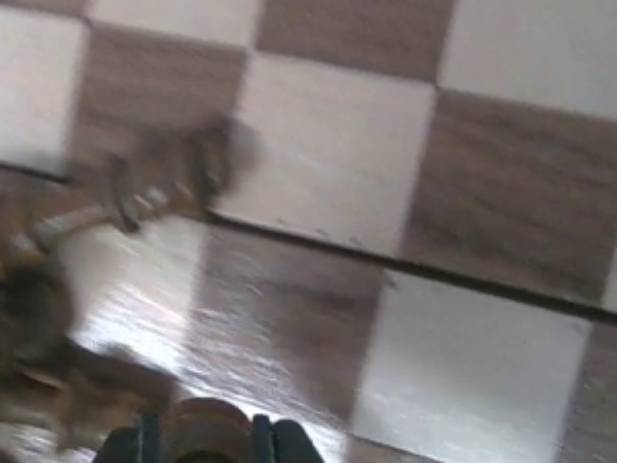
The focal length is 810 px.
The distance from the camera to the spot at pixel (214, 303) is 13.9 cm.
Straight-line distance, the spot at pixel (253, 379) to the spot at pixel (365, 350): 2.0 cm.
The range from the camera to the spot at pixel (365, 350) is 13.6 cm.
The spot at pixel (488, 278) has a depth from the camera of 13.2 cm.
